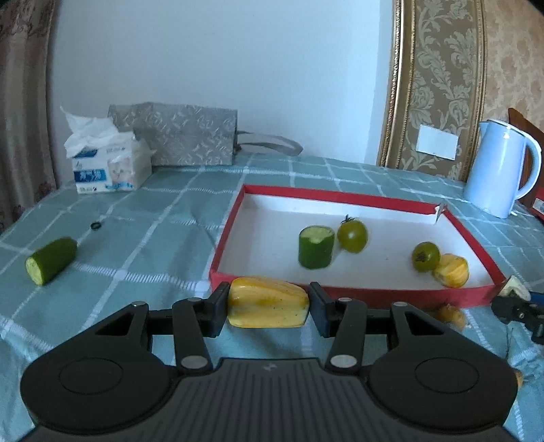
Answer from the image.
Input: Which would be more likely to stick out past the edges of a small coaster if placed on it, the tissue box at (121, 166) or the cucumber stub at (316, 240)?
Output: the tissue box
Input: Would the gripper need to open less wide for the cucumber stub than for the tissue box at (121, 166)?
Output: yes
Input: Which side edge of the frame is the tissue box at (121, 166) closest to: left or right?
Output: left
